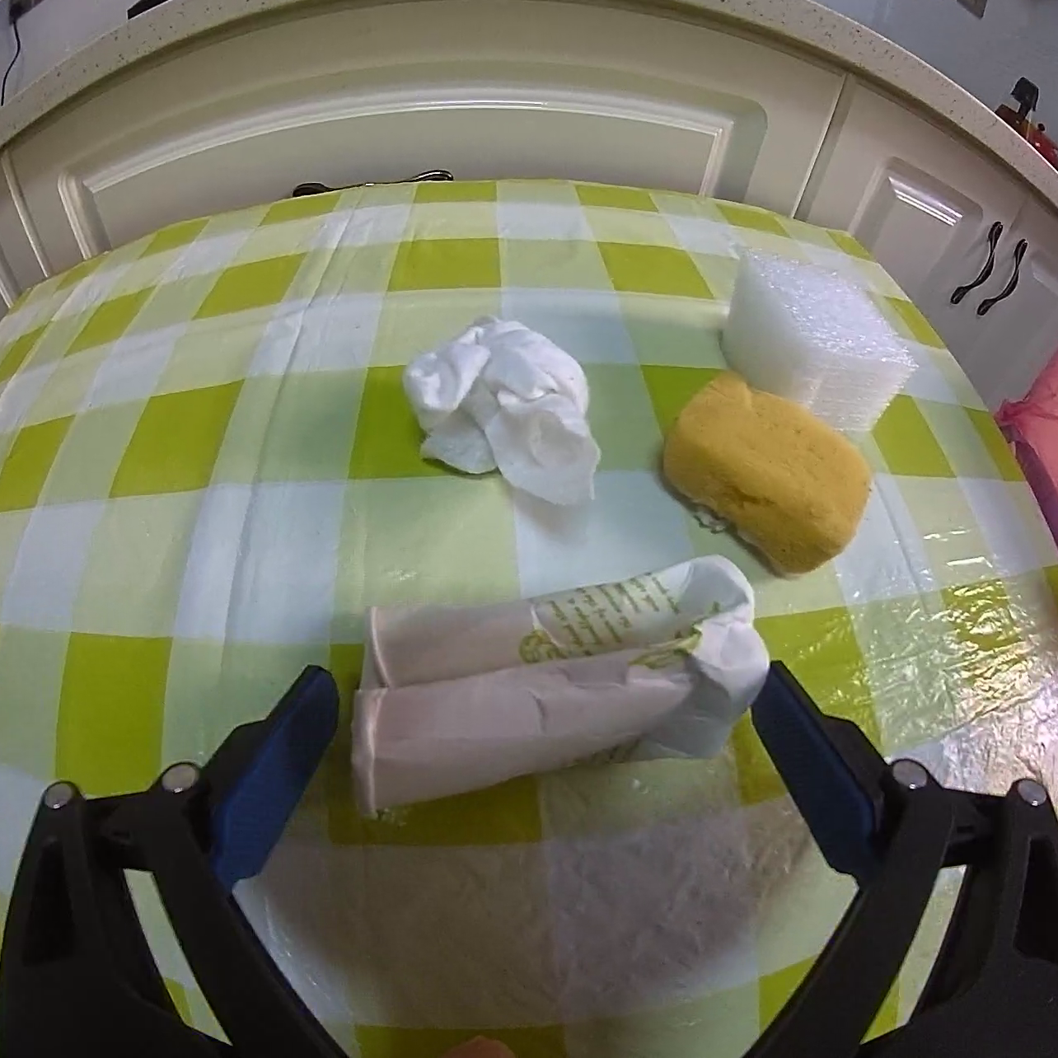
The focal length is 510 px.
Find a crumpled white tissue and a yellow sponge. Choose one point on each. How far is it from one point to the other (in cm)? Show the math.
Crumpled white tissue: pixel (503, 411), depth ~ 14.1 cm
Yellow sponge: pixel (766, 474), depth ~ 14.2 cm
Gap across the image ~ 8.0 cm
Depth gap = 14.2 - 14.1 = 0.1 cm
Total distance = sqrt(gap across the image**2 + depth gap**2) = sqrt(8.0**2 + 0.1**2) = 8.0 cm
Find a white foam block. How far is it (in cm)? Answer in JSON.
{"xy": [815, 338], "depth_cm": 15.2}
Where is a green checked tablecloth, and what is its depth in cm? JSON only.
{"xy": [135, 447], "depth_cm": 16.4}
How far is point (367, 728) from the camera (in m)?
0.082
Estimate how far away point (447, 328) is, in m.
0.207
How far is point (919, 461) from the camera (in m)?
0.200
